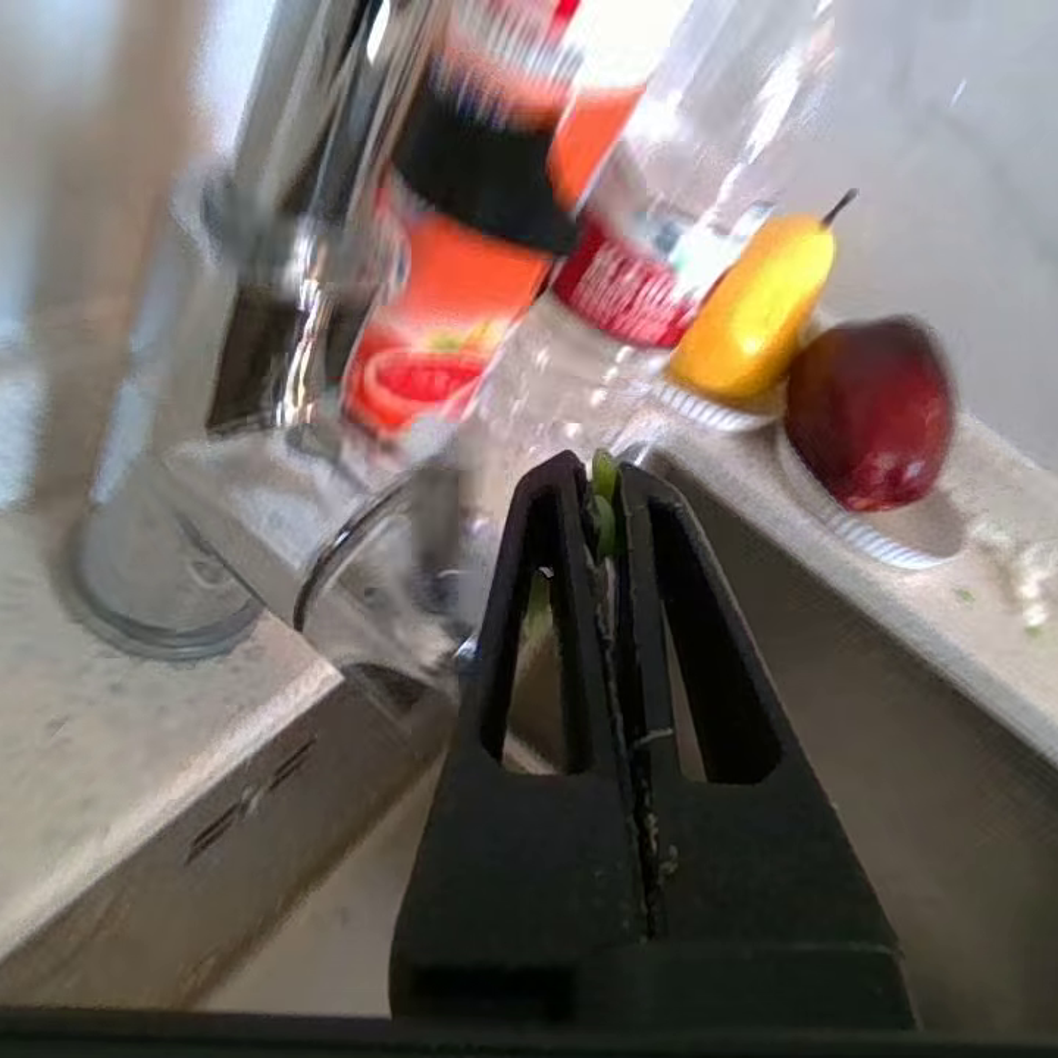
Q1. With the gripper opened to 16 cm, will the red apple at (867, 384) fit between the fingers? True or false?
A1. true

